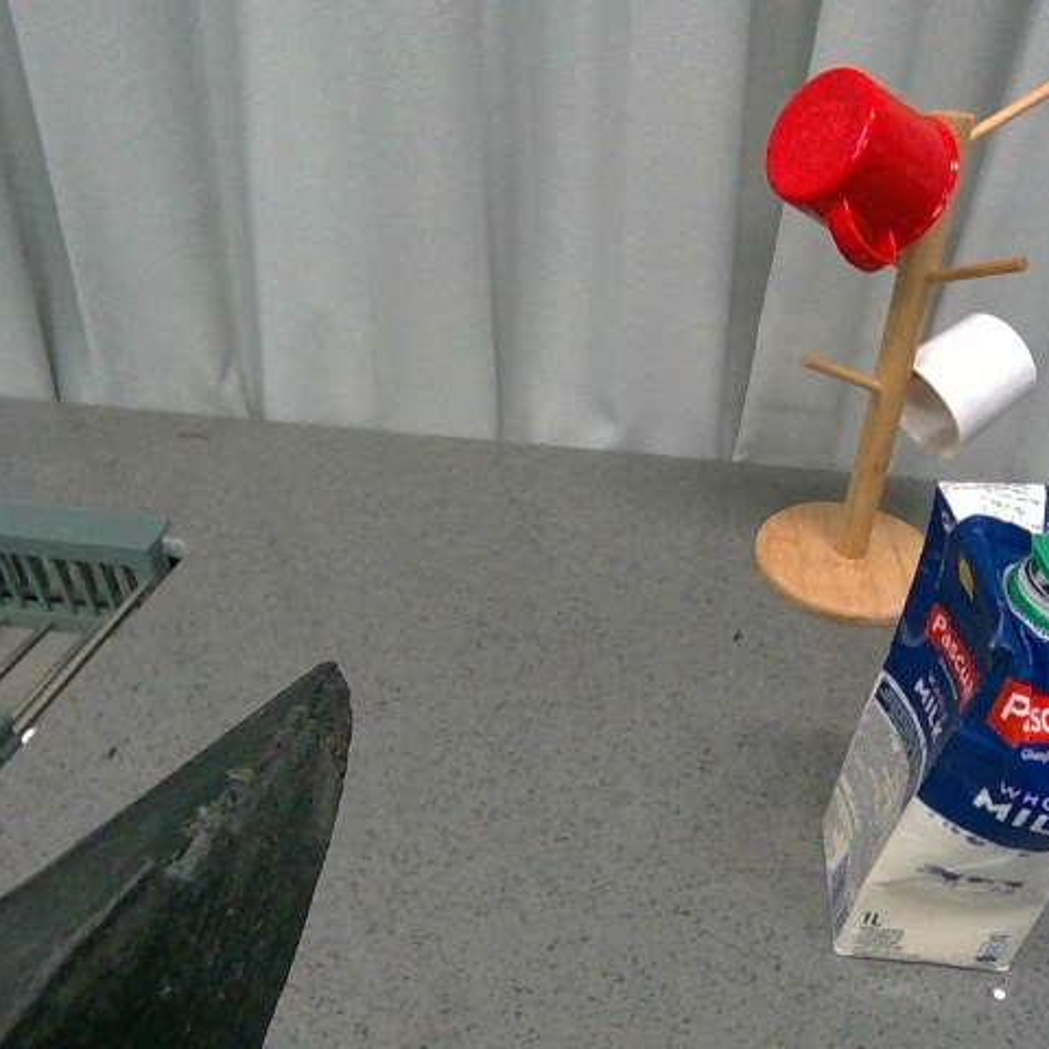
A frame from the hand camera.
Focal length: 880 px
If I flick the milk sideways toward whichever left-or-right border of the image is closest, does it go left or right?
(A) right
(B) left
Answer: A
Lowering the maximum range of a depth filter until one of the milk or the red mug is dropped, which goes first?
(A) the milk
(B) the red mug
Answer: B
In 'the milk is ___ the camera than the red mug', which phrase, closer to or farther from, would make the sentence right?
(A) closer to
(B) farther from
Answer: A
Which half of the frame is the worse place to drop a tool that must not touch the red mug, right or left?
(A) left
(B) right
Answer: B
